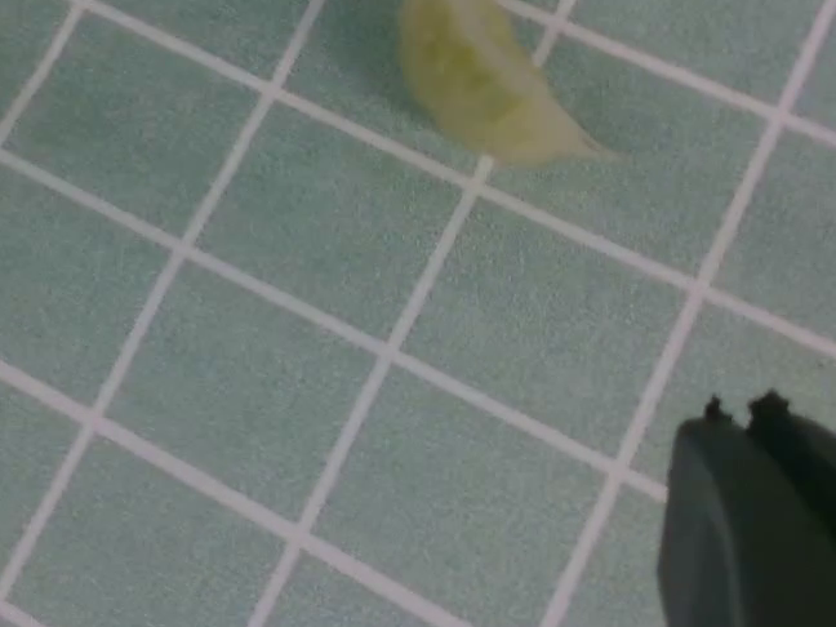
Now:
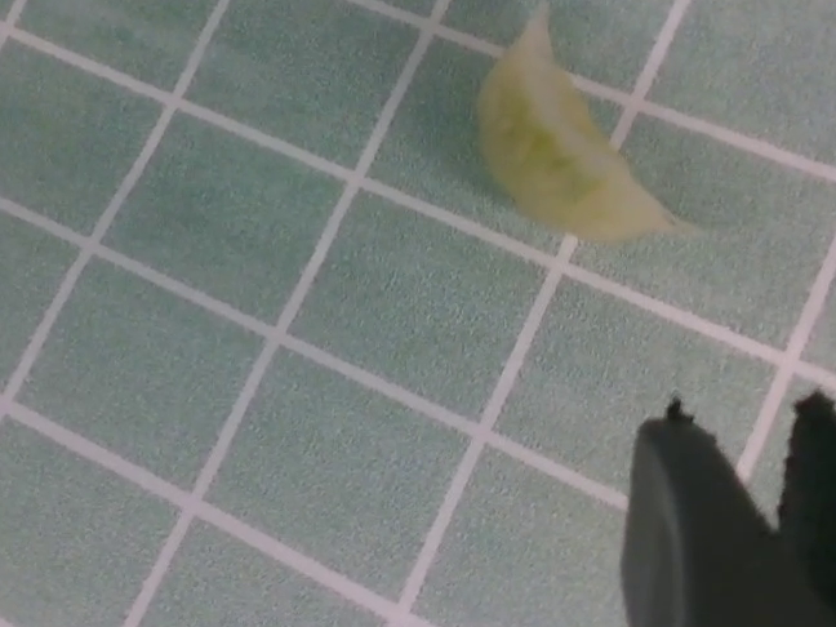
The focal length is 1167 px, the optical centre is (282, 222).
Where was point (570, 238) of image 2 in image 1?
[487, 158]
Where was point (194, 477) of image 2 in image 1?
[95, 393]
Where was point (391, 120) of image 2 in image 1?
[310, 31]
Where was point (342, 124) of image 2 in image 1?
[258, 32]
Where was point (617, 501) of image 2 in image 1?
[525, 427]
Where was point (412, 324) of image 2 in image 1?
[323, 241]
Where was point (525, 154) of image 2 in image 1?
[444, 70]
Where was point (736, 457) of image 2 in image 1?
[638, 381]
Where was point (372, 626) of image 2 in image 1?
[270, 546]
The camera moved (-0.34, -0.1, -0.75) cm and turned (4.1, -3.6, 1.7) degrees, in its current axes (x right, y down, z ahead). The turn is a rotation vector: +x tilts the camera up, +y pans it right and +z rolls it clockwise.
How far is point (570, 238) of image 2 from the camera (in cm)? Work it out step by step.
Match in image 1: (487, 158)
Lens distortion: small
Corrected for the turn = (487, 158) rotated by (-4.1, 3.6, -1.7) degrees = (562, 234)
Parallax in x = 562 - 570 = -8 px, too small to triangulate
Estimated depth ~ 25.0 cm
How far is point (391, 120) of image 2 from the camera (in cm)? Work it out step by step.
Match in image 1: (310, 31)
Lens distortion: small
Corrected for the turn = (310, 31) rotated by (-4.1, 3.6, -1.7) degrees = (379, 114)
Parallax in x = 379 - 391 = -12 px
Pixels from centre = 379 - 282 = 97 px
Depth = (focal length * move right - pixels from centre * move ahead) / parallax = (1167 * (-0.34) - 97 * (-0.75)) / (-12) = (-396.78 - (-72.75)) / (-12) = -324.03 / (-12) = 27.0 cm
